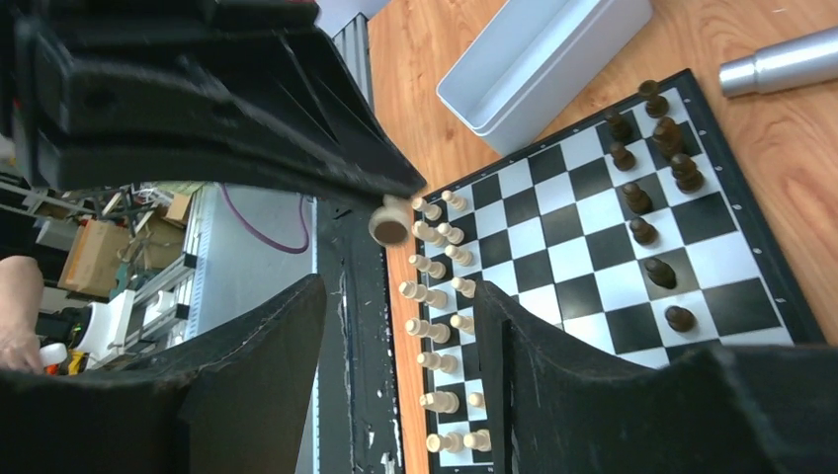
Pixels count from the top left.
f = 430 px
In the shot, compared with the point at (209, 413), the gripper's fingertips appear higher.
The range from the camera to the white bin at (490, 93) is 481 mm.
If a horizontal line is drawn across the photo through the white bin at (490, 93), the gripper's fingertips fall below it.
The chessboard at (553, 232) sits 242 mm from the gripper's fingertips.
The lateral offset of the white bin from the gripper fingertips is 90 mm right.
